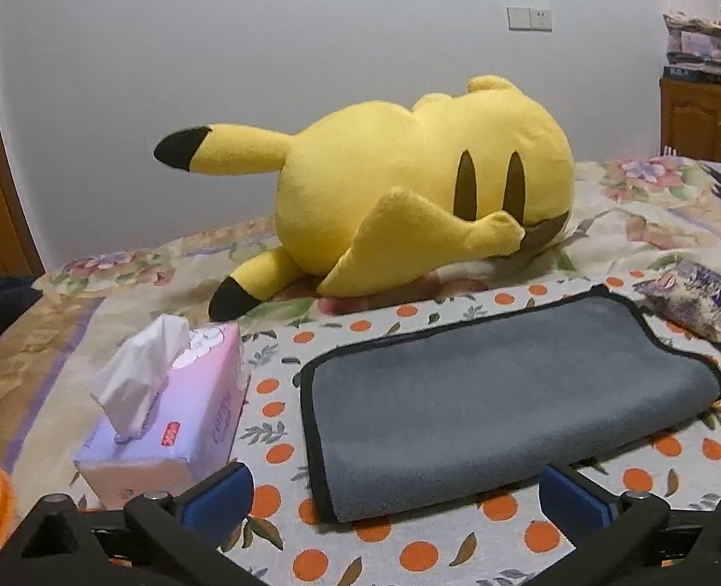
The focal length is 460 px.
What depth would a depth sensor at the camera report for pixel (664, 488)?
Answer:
Looks like 22.1 centimeters.
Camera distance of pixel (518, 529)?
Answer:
Roughly 22.4 centimeters from the viewpoint.
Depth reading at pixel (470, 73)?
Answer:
Close to 148.7 centimeters.
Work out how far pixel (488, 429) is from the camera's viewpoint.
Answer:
Looks like 27.9 centimeters.
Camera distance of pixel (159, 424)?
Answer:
The camera is 26.9 centimeters from pixel (159, 424).
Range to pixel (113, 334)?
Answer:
56.8 centimeters from the camera.
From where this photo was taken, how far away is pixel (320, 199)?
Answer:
The camera is 51.0 centimeters from pixel (320, 199).
